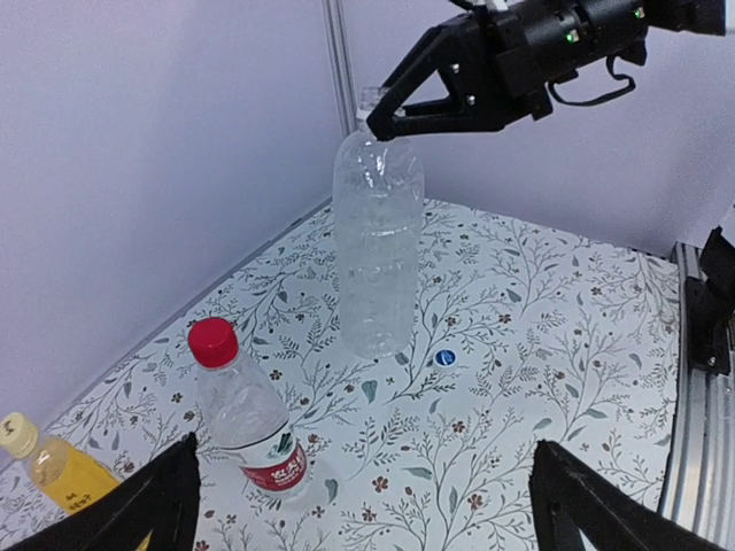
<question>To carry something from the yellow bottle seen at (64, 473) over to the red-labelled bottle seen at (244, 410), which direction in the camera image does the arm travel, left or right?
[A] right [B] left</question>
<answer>A</answer>
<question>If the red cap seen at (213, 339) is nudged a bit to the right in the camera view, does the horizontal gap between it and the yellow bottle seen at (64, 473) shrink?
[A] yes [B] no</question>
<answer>B</answer>
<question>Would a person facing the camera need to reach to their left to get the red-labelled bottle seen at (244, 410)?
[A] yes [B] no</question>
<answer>B</answer>
